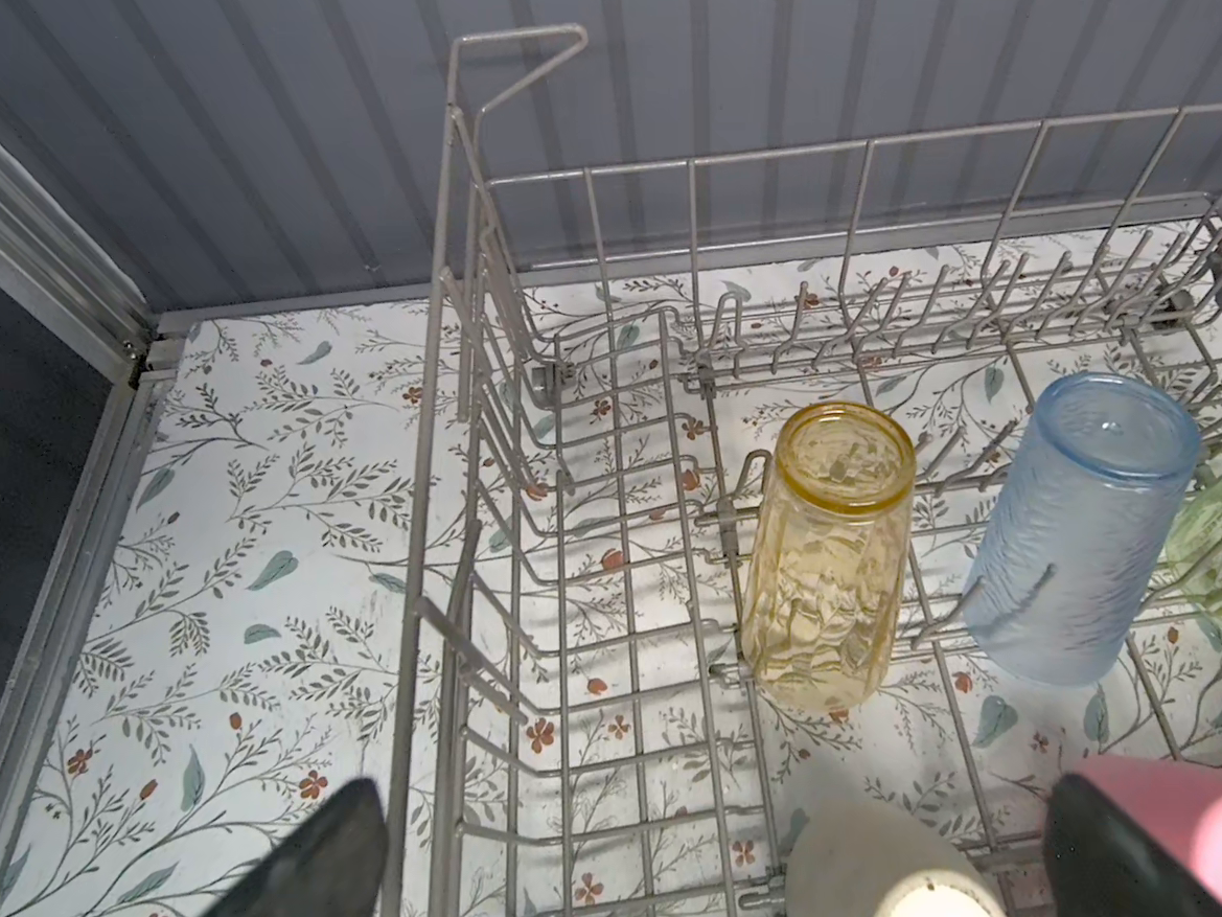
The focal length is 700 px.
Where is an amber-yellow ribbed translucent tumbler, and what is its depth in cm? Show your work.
Location: (828, 559)
Edge pixels: (753, 547), (906, 573)
Apparent span = sqrt((906 - 753)**2 + (573 - 547)**2) = 155 px
True span ~ 7.0 cm
Depth = focal length * true span / apparent span = 700 * 7.0 / 155 = 31.6 cm
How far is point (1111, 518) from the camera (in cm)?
29.9
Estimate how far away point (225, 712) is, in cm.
41.5
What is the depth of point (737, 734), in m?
0.41
